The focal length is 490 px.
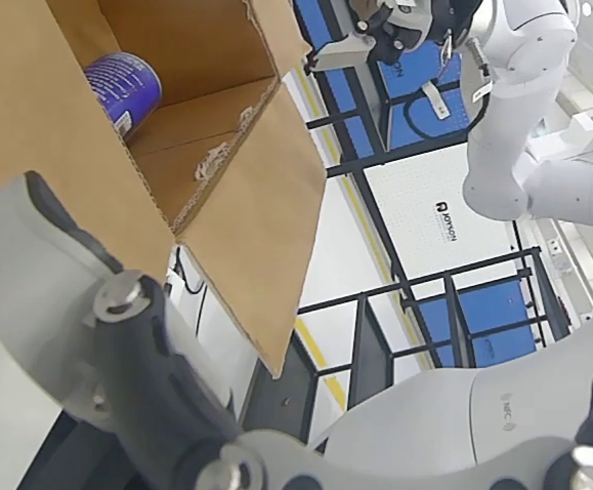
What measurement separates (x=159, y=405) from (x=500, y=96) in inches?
18.76

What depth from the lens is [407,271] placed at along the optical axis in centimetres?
387.5

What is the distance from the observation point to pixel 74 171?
20.2 cm

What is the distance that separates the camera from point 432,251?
372.2 centimetres

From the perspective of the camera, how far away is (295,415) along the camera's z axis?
192.8 cm

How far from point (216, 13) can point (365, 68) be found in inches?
27.96

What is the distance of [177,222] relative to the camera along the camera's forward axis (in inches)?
11.93

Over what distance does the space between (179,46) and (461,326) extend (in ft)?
4.822

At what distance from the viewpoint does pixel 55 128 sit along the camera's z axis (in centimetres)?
19.9

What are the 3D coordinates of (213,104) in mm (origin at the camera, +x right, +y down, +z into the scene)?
(-84, -140, 503)

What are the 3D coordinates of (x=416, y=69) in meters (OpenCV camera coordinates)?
(0.752, -1.126, 2.996)

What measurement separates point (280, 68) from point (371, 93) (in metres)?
0.643

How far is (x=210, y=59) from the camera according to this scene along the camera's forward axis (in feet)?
1.742

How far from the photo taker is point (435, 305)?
11.456ft

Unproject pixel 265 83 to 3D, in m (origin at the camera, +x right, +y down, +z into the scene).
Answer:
(-0.034, -0.165, 0.506)

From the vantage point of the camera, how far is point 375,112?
3.637ft

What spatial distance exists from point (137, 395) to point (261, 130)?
368 millimetres

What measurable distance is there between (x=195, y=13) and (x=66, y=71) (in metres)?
0.325
